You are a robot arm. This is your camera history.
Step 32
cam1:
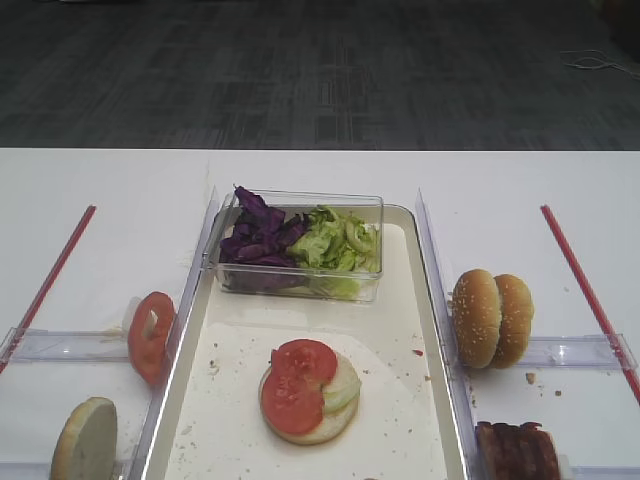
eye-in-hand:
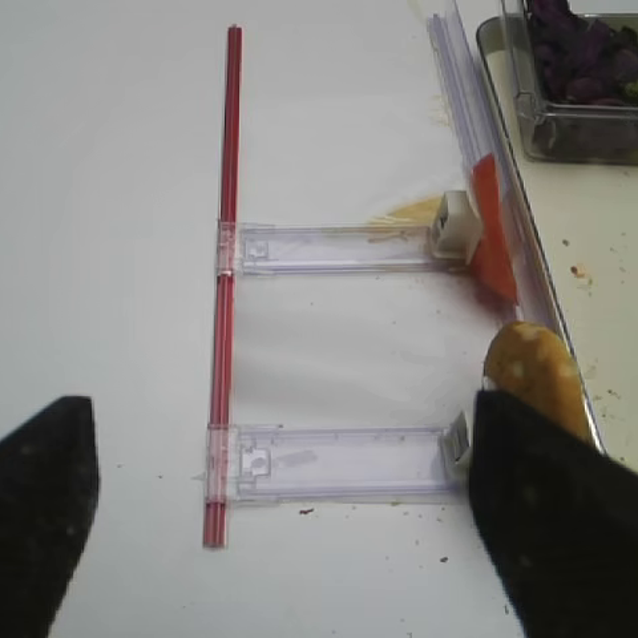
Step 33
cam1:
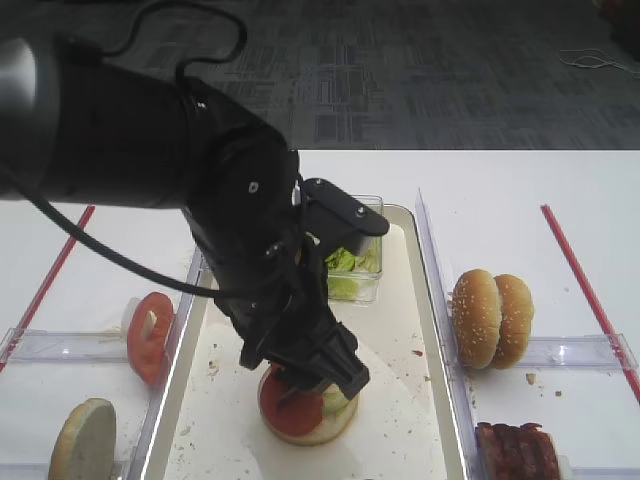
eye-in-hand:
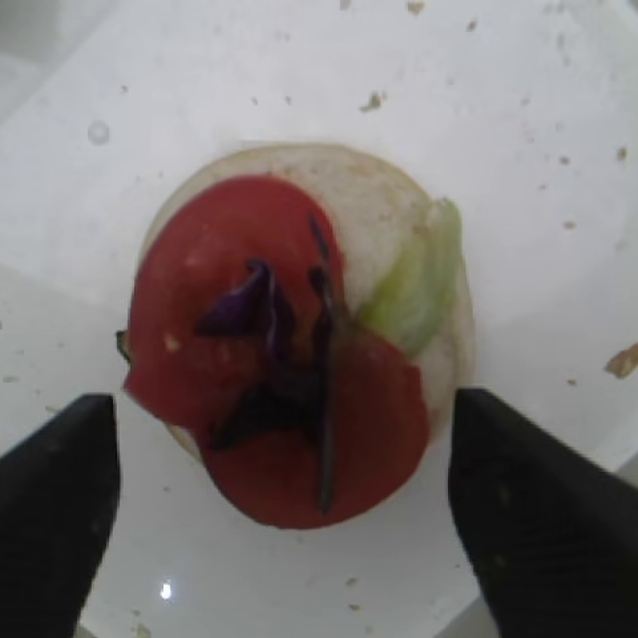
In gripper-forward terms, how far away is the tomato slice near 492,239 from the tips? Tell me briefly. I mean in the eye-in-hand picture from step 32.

23.9 centimetres more.

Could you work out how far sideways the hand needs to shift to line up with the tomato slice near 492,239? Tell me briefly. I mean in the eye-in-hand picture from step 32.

Around 11.7 centimetres to the right.

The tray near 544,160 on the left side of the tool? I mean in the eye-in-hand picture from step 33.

no

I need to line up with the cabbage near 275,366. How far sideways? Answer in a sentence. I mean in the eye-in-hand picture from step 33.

I'd say 0.2 centimetres to the left.

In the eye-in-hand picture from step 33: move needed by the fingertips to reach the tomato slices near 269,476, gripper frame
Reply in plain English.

0.4 centimetres to the left, 3.1 centimetres down and 3.0 centimetres forward from the fingertips.

